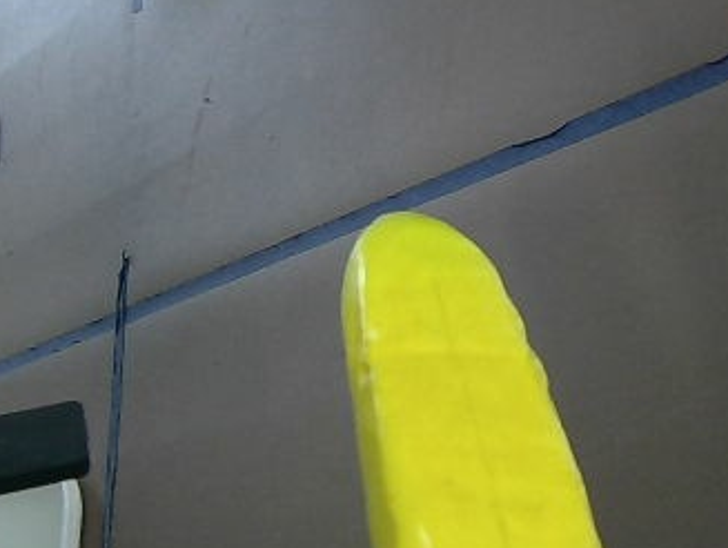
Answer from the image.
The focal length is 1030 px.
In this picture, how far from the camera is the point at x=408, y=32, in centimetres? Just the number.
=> 48
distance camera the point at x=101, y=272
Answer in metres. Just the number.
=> 0.63
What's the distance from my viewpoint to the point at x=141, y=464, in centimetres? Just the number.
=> 56
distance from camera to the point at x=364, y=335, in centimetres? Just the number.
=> 15
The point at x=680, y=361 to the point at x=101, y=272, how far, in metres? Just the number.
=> 0.40
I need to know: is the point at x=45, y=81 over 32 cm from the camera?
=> yes
